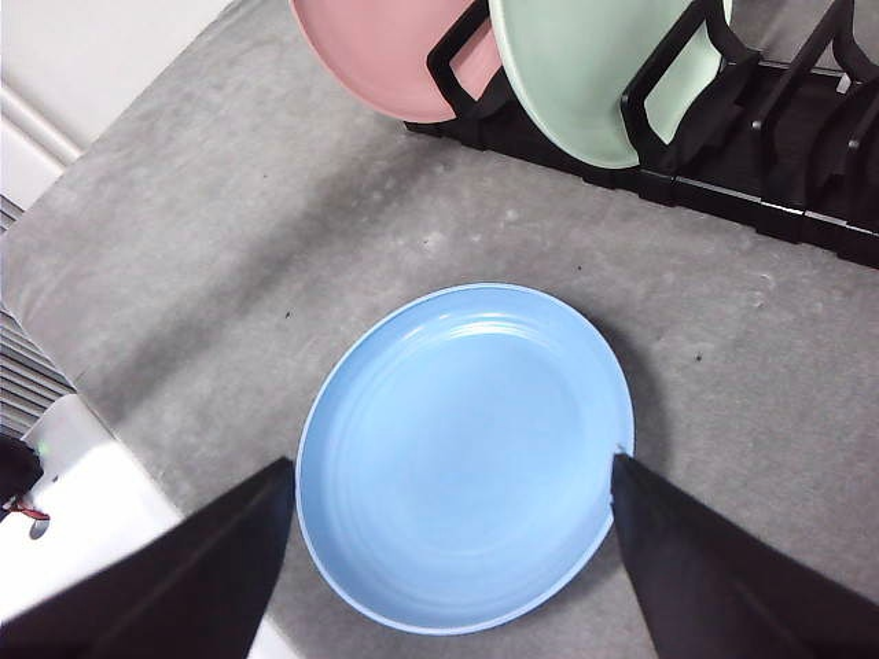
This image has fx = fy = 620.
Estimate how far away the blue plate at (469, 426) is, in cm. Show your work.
Physical size ≈ 19.6 cm
Edges: (411, 631), (513, 286)
Size in the image = sqrt((513 - 411)^2 + (631 - 286)^2) = 360 px
Distance = focal length * physical size / size in the image = 620 * 19.6 / 360 = 33.8 cm
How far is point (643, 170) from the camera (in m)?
0.388
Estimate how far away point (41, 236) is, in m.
0.706
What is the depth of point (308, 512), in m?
0.354
